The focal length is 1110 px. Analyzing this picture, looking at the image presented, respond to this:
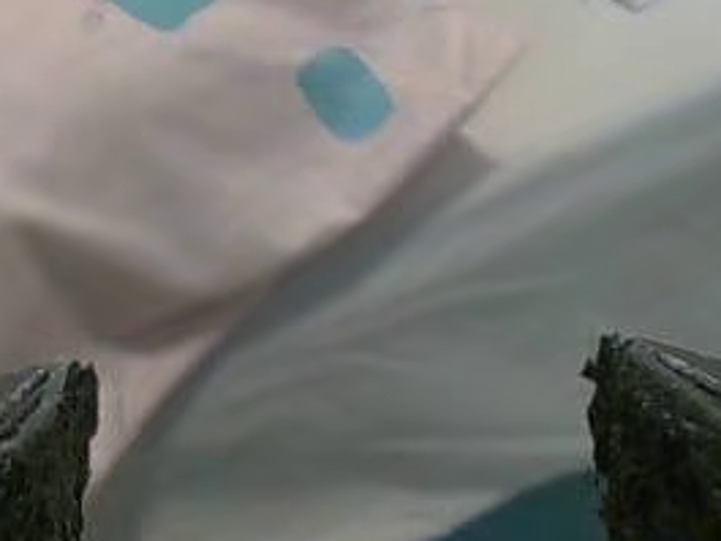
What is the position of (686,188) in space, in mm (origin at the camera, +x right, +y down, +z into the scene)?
(173, -43, 617)

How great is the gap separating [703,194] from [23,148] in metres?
0.363

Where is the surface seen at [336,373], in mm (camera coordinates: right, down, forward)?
(-14, 56, 605)

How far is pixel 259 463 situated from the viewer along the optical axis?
62.5cm

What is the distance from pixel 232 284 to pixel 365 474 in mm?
180

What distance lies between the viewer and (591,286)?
63.5cm

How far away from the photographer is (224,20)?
1.692 ft

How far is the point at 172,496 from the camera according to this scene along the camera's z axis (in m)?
0.613

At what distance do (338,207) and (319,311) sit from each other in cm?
6.5

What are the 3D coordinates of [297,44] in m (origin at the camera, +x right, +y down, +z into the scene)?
(-0.031, -0.108, 0.532)

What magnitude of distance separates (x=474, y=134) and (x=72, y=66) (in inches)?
8.49

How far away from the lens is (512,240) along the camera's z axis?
59.7 centimetres

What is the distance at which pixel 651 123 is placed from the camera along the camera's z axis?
1.942ft

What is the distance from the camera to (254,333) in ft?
1.875

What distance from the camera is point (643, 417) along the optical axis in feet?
0.326

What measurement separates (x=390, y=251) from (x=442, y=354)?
8.0cm

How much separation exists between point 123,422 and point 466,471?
233mm

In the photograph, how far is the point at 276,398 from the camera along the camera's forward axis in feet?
1.971
